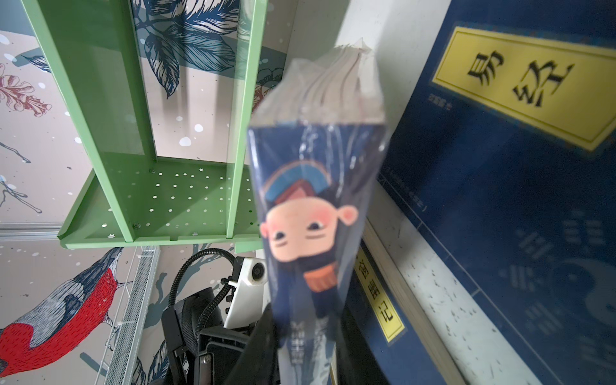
Does the spot at pixel (x=220, y=28) fall at a range of less than 210 millimetres from the camera?
no

Judging from the image, how far is the spot at pixel (x=543, y=66) from the spot at pixel (x=432, y=230)? Roughly is fine. Say it as you would aloud.
ninety-seven millimetres

Report the depth value at the spot at pixel (x=432, y=230). Roughly is fine. Say it as you would aloud.
one hundred fifty millimetres

What's the length of the vector from the spot at pixel (x=451, y=327) to the spot at pixel (x=220, y=28)? Roughly is fine. Say it as you would aloud.
six hundred sixteen millimetres

For my depth test, please say which of the spot at pixel (x=451, y=327) and the spot at pixel (x=538, y=128) is the farther object.
the spot at pixel (x=451, y=327)

Estimate how far the spot at pixel (x=64, y=165) lies from the spot at pixel (x=538, y=128) in the physical scene. Roughly is fine. Say it as you would aloud.
nine hundred twenty-three millimetres

